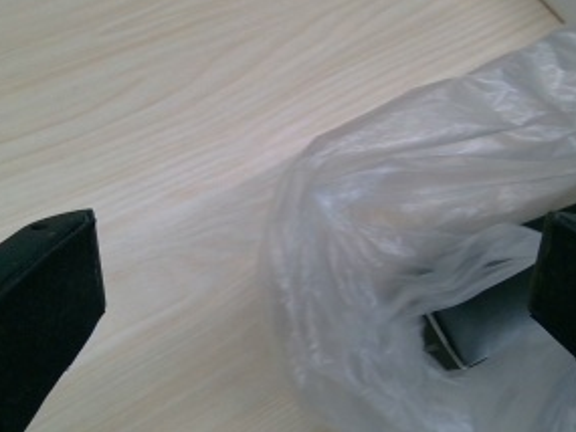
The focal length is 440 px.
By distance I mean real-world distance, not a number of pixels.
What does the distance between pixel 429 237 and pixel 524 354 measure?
8.1cm

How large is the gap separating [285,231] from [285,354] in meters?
0.069

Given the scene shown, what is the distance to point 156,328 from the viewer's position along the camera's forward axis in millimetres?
227

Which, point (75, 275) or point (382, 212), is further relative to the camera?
point (382, 212)

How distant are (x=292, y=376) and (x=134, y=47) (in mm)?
234

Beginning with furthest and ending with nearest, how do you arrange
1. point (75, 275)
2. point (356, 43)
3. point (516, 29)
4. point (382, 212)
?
point (516, 29), point (356, 43), point (382, 212), point (75, 275)

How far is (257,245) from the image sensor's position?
0.251 metres

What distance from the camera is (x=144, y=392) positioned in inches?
8.43

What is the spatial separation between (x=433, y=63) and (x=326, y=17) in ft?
0.282

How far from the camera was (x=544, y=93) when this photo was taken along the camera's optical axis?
0.317 m

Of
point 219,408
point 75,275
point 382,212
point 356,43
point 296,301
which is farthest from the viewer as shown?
point 356,43

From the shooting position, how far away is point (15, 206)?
244 millimetres

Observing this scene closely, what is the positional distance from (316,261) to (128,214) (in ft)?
0.361

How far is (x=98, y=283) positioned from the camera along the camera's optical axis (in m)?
0.089

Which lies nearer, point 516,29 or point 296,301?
point 296,301

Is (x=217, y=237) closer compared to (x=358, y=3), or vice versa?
(x=217, y=237)

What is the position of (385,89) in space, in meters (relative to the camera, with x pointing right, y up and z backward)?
(0.067, 0.088, -0.307)

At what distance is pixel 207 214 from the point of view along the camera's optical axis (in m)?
0.255

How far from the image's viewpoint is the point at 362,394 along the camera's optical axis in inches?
8.72

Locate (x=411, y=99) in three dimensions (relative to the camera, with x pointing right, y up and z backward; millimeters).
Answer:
(85, 80, -305)

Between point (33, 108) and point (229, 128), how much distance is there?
0.121 metres

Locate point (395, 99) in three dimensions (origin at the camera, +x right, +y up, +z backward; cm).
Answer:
(7.4, 8.0, -30.4)

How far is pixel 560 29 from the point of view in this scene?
0.349 m
